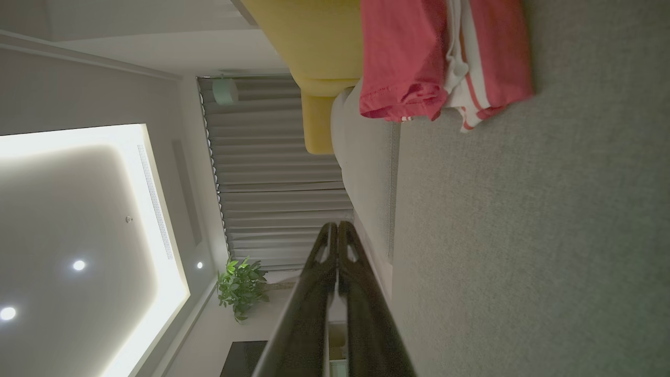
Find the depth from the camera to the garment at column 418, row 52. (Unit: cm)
Relative to the camera, the garment at column 418, row 52 sits at a depth of 17.1 cm.
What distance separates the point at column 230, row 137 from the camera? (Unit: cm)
The point at column 230, row 137 sits 348.7 cm from the camera.
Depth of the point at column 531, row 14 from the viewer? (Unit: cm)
The range from the camera to the point at column 531, row 14 is 12.7 cm.
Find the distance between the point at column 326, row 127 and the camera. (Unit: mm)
Measured from the camera, the point at column 326, row 127 is 2697 mm away.
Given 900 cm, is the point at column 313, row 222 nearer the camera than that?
yes
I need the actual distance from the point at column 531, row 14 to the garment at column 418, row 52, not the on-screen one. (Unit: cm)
A straight line from the point at column 531, row 14 to the garment at column 418, row 52 would be 6.3 cm long.
